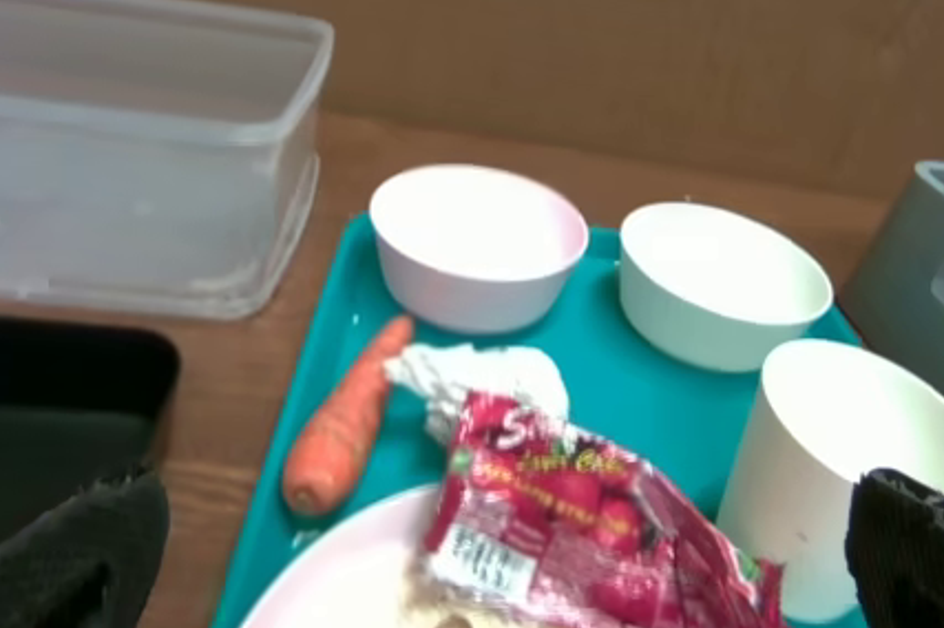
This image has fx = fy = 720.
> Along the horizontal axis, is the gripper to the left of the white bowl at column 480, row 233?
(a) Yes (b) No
(b)
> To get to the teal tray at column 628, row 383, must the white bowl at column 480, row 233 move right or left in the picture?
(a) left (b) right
(b)
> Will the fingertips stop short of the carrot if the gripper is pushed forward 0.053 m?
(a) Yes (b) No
(a)
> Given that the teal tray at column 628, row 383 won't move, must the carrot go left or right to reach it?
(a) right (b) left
(a)
